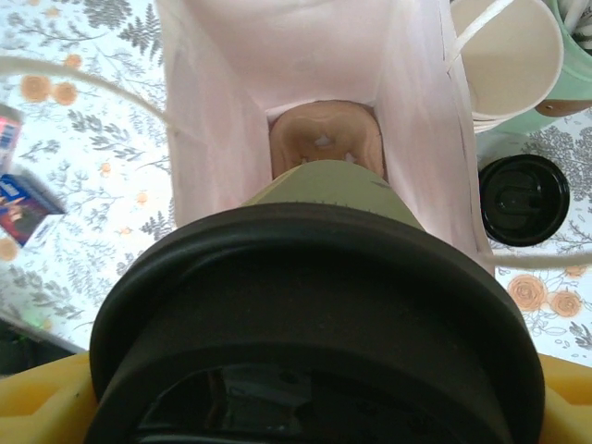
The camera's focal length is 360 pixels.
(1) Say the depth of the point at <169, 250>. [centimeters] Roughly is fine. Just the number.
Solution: 6
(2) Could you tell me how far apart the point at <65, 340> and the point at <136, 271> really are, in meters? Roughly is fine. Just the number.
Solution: 0.46
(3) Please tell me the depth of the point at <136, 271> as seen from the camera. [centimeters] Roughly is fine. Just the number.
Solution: 7
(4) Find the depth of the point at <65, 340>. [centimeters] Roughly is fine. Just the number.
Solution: 43
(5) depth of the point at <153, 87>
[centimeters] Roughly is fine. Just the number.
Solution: 42
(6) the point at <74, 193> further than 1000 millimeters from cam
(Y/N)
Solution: N
